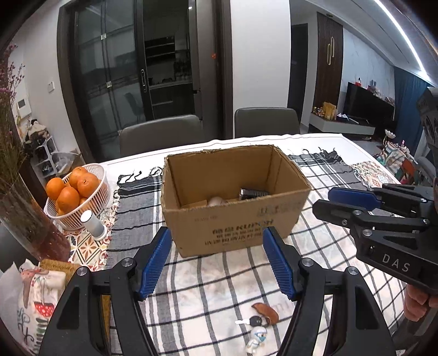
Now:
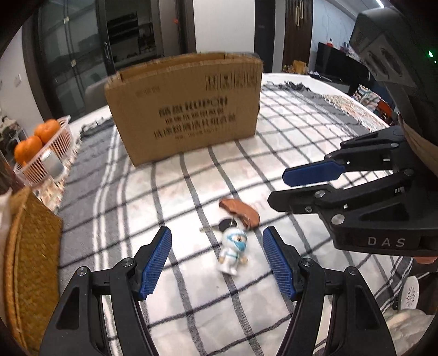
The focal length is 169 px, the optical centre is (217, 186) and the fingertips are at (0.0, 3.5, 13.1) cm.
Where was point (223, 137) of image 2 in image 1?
[262, 241]
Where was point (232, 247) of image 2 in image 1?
[256, 339]
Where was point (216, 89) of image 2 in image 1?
[266, 215]
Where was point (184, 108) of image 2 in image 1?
[234, 229]
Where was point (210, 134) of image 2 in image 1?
[251, 240]
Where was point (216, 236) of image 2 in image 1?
[246, 327]
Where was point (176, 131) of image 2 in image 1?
[224, 241]
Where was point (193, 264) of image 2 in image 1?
[228, 344]
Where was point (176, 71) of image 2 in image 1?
[234, 204]
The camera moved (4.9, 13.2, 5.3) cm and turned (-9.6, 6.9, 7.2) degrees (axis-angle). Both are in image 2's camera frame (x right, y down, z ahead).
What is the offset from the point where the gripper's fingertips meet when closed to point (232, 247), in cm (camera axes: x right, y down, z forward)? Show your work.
Same point in image 1: (256, 339)
Lens distortion: too large to triangulate
Depth by eye ≈ 16.0 cm
Right of the camera ≈ 1.5 cm
Down from the camera ≈ 6.1 cm
Offset = (right, down, depth) - fingertips = (1.5, 6.1, 16.0) - (0.0, 3.5, 13.1) = (1.5, 2.6, 2.9) cm
Between the fingers? no
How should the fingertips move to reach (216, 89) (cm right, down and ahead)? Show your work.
Same point in image 1: (266, 215)
Lens distortion: too large to triangulate
Depth by eye ≈ 21.2 cm
Right of the camera ≈ -0.1 cm
Down from the camera ≈ -13.8 cm
Offset = (right, down, depth) - fingertips = (-0.1, -13.8, 21.2) - (0.0, 3.5, 13.1) = (-0.1, -17.3, 8.1) cm
Between the fingers? no
